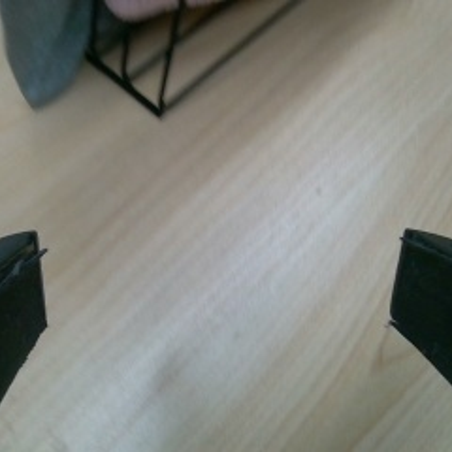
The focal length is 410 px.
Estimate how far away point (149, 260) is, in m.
0.19
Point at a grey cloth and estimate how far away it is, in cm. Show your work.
Pixel: (44, 23)
Opposite edges: (6, 54), (83, 54)
Apparent size = 83 - 6 = 77 px
Actual size ≈ 4.2 cm
Depth = focal length · actual size / apparent size = 410 · 4.2 / 77 = 22.4 cm
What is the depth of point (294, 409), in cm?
15.9
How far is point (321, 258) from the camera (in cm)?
18.2
